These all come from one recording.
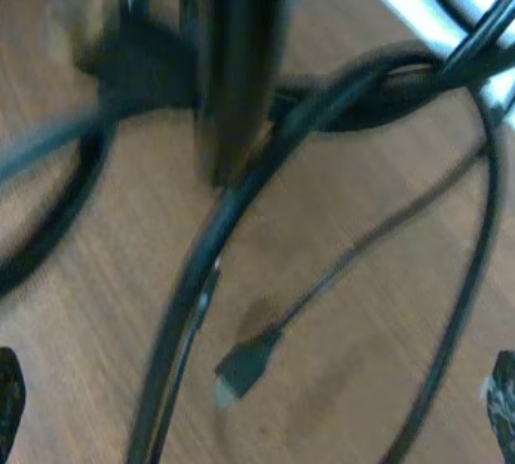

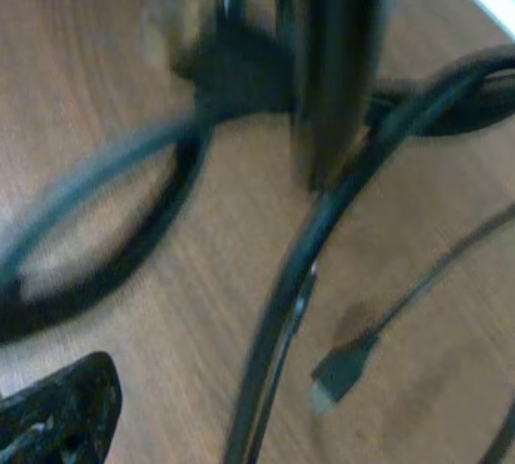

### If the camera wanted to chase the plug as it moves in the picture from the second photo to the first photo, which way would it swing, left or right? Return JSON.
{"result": "left"}

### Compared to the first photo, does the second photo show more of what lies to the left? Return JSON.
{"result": "yes"}

